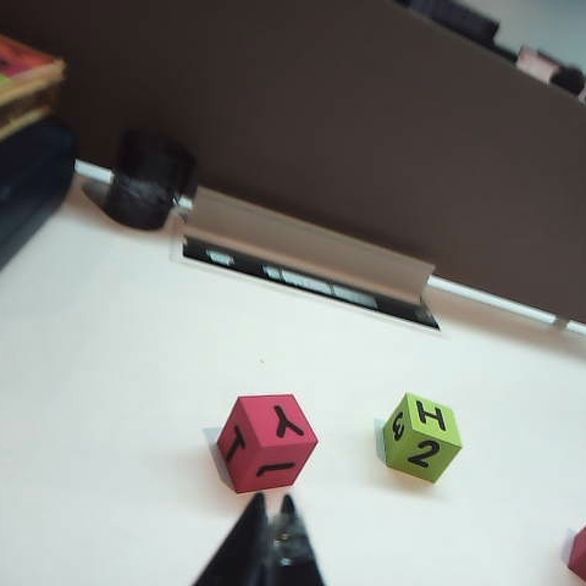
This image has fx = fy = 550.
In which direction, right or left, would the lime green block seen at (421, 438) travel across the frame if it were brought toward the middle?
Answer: left
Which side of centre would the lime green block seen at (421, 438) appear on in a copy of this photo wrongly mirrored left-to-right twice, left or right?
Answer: right
